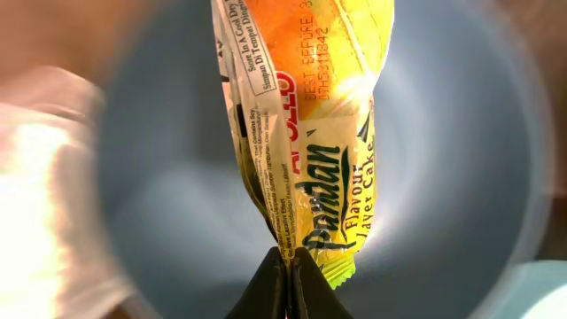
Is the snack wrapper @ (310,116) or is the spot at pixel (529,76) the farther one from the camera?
The spot at pixel (529,76)
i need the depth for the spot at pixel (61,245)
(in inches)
6.5in
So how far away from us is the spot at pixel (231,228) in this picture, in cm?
17.8cm
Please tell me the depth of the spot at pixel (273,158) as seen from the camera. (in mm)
85mm
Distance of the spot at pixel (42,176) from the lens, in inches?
6.5in
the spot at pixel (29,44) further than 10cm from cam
Yes
